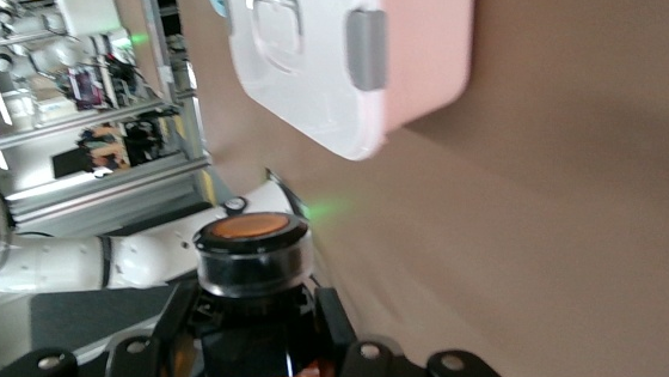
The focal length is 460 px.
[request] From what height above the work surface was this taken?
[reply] It's 36.7 centimetres up.
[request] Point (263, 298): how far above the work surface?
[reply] It's 33.6 centimetres up.
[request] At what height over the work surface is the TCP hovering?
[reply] The tips are 33.0 centimetres up.
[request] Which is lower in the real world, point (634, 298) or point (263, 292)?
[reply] It's point (634, 298).
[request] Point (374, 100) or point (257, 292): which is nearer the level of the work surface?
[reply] It's point (374, 100).
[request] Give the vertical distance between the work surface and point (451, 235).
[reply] Its height is 0.0 centimetres.
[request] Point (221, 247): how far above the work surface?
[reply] It's 34.2 centimetres up.
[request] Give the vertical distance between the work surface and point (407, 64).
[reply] It's 9.8 centimetres up.
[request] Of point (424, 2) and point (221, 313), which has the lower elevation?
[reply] Point (424, 2) is lower.
